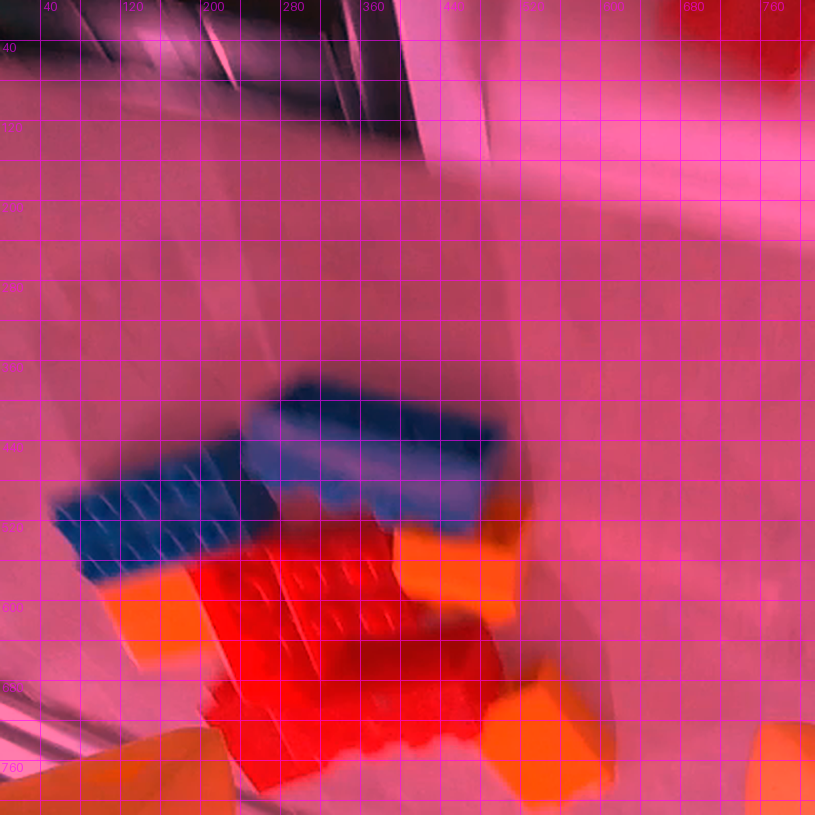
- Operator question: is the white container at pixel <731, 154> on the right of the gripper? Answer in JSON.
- {"value": true}
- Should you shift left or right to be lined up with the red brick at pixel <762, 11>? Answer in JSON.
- {"value": "right"}
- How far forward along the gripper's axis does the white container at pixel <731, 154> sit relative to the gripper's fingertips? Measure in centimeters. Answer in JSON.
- {"value_cm": 9.5}
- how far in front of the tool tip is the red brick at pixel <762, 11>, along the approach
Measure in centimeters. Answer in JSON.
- {"value_cm": 11.3}
